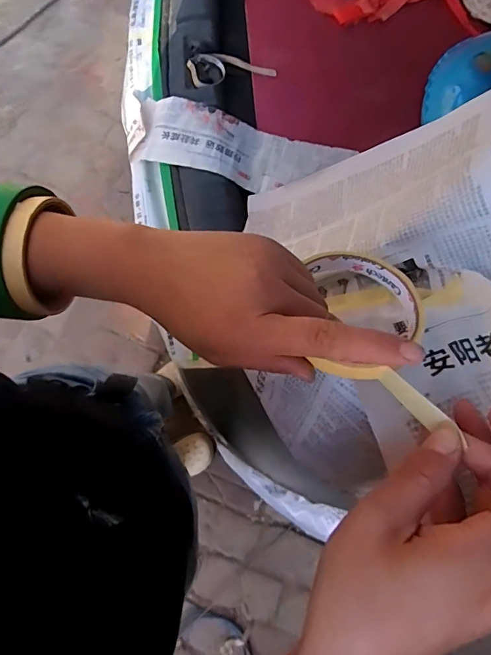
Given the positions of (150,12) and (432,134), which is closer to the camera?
(432,134)

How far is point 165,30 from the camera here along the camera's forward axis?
0.876m

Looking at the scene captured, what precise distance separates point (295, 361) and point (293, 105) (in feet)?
2.627

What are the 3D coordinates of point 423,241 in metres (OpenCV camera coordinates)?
(0.133, -0.065, 0.337)

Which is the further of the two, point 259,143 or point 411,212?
point 259,143

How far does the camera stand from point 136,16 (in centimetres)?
92.3

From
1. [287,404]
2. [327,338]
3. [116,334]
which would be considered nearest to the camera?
[327,338]

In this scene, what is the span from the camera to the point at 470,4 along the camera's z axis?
941 mm

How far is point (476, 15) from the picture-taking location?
37.04 inches

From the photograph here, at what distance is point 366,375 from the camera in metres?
0.267

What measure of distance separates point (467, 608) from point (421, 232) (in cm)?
23.3

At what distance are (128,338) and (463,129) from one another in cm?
128.8

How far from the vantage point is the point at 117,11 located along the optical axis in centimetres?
171.1

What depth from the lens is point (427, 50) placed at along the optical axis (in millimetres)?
910

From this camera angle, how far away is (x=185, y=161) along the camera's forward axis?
31.52 inches

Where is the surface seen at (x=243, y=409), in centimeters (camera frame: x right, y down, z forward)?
(-0.3, 10.6, 60.2)

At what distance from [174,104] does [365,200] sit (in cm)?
57.4

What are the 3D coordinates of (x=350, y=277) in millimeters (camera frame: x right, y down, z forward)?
(91, -44, 391)

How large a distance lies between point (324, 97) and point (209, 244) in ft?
2.613

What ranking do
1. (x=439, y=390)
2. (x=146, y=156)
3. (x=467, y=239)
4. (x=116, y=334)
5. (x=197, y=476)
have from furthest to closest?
1. (x=116, y=334)
2. (x=197, y=476)
3. (x=146, y=156)
4. (x=467, y=239)
5. (x=439, y=390)

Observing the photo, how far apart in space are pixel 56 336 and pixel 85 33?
4.097 ft

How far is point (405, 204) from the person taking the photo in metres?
0.356

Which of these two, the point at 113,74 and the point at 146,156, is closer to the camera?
the point at 146,156
